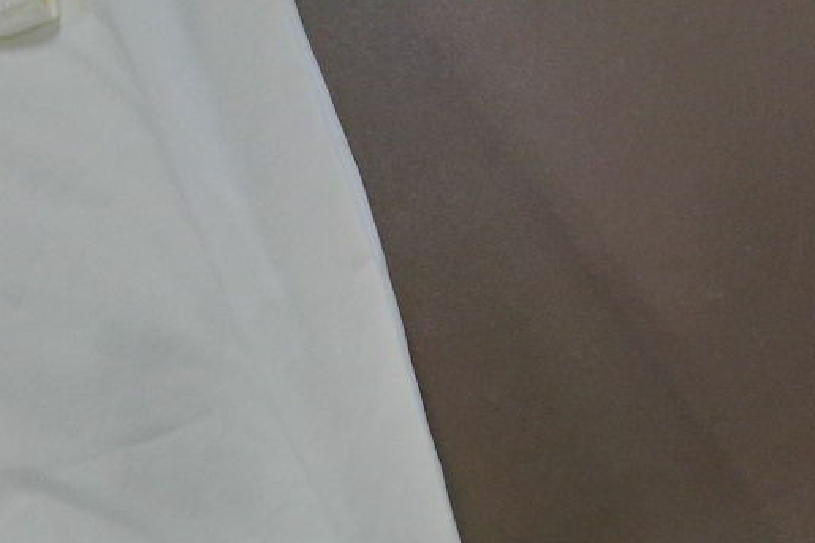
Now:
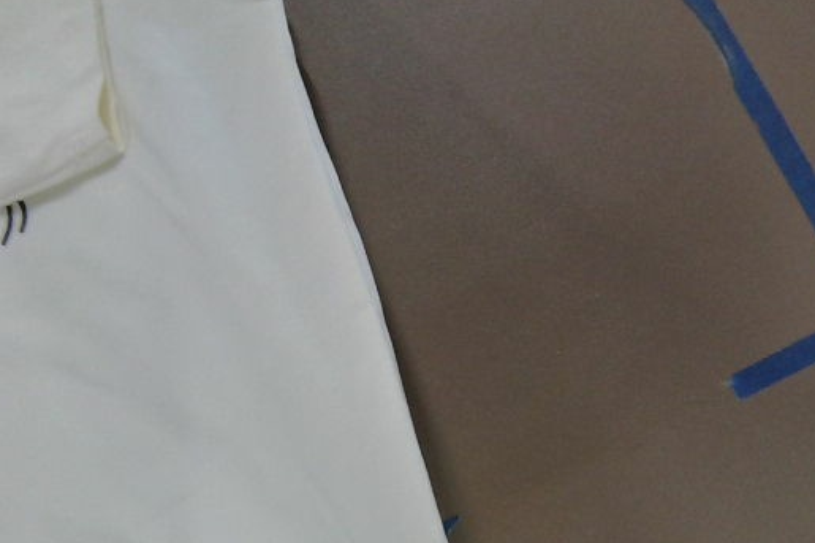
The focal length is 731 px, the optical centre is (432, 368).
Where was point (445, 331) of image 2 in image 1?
[520, 338]
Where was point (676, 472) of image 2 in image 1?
out of view
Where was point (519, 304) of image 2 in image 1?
[618, 306]
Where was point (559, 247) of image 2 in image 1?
[670, 235]
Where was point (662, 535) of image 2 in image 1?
out of view
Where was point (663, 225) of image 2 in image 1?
[806, 210]
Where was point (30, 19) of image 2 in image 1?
out of view
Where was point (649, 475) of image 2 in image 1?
[792, 534]
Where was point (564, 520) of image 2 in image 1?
out of view
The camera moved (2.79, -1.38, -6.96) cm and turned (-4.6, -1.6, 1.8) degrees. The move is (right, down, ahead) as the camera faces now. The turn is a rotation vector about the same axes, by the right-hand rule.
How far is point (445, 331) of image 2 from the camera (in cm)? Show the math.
Same point in image 1: (520, 338)
Lens distortion: small
With the camera's turn undone = (520, 338) rotated by (4.6, 1.6, -1.8) degrees = (540, 276)
Shift in x = 540 − 445 = 95 px
Pixels from centre = 540 − 432 = 108 px
Depth = (focal length × move right − pixels from centre × move ahead) ÷ shift = (731 × 2.79 − 108 × (-6.96)) ÷ 95 = (2039.49 − (-751.68)) ÷ 95 = 2791.17 ÷ 95 = 29.4 cm
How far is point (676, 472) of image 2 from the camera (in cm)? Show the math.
Same point in image 1: out of view, so can't triangulate
Depth ≈ 28.0 cm
